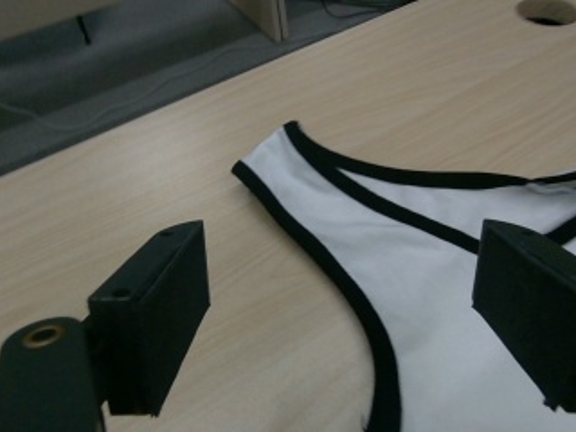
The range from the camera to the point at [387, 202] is 0.212 m.
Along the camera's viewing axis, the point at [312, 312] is 0.182 m out.
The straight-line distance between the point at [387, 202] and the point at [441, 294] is 0.058 m.
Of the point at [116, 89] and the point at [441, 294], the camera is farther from the point at [116, 89].
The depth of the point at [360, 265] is 0.193 m.
